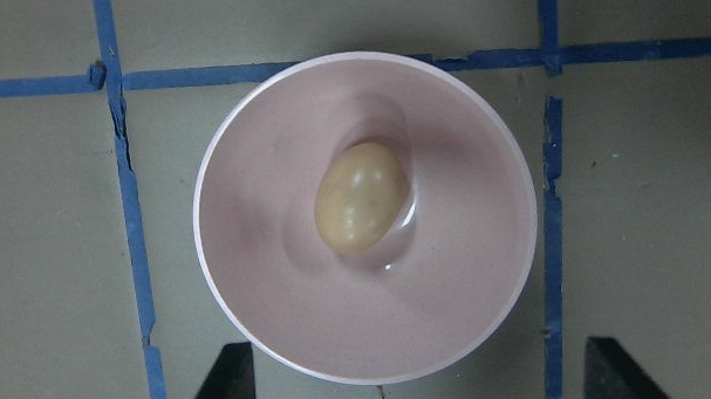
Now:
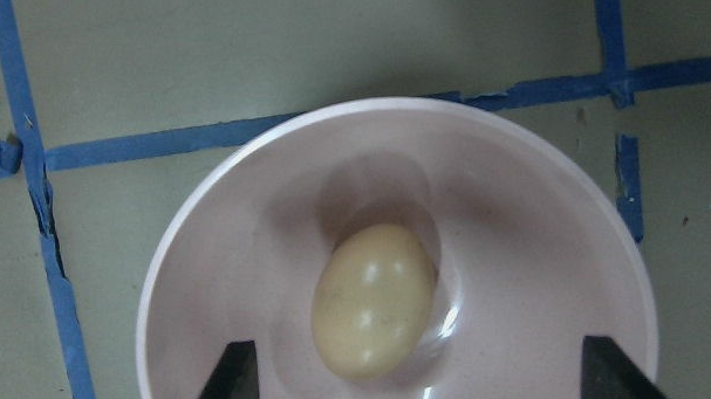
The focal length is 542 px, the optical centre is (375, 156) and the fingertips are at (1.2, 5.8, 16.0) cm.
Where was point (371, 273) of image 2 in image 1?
[359, 178]
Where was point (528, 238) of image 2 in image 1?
[469, 166]
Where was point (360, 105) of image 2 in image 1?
[350, 55]
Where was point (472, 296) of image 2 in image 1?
[429, 204]
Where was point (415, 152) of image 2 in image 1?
[393, 95]
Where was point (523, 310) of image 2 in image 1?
[462, 216]
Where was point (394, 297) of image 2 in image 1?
[373, 197]
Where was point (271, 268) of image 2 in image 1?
[285, 172]
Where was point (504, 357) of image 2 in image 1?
[446, 248]
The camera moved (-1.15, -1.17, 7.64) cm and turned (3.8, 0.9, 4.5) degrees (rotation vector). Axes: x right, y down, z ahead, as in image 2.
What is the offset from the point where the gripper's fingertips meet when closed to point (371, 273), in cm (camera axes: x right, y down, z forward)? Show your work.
Same point in image 1: (359, 178)
Lens distortion: small
With the camera's turn undone = (359, 178) rotated by (-3.8, -0.9, -4.5) degrees = (354, 216)
Shift in y = 216 - 273 = -57 px
Pixels from centre = 216 - 156 = 60 px
Depth = (focal length · move down - pixels from centre · move ahead) / shift = (542 · (-1.17) - 60 · 7.64) / (-57) = (-634.14 - 458.4) / (-57) = -1092.54 / (-57) = 19.2 cm
Right of the camera = (x - centre x) · depth / focal length = (371 - 375) · 19.2 / 542 = -0.1 cm
Down from the camera = (y - centre y) · depth / focal length = (273 - 156) · 19.2 / 542 = 4.1 cm
Offset = (right, down, depth) - fingertips = (-0.1, 4.1, 19.2) - (1.2, 5.8, 16.0) = (-1.3, -1.7, 3.2) cm
Would closing now pinch that exact spot? no
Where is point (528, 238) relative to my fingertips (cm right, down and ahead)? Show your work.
Same point in image 1: (469, 166)
Lens distortion: small
With the camera's turn undone = (469, 166) rotated by (-3.8, -0.9, -4.5) degrees = (462, 195)
Shift in x = 462 - 528 = -66 px
Pixels from centre = 462 - 375 = 87 px
Depth = (focal length · move right - pixels from centre · move ahead) / shift = (542 · (-1.15) - 87 · 7.64) / (-66) = (-623.3 - 664.68) / (-66) = -1287.98 / (-66) = 19.5 cm
Right of the camera = (x - centre x) · depth / focal length = (528 - 375) · 19.5 / 542 = 5.5 cm
Down from the camera = (y - centre y) · depth / focal length = (238 - 156) · 19.5 / 542 = 3.0 cm
Offset = (right, down, depth) - fingertips = (5.5, 3.0, 19.5) - (1.2, 5.8, 16.0) = (4.3, -2.8, 3.5) cm
Would closing now pinch that exact spot? no
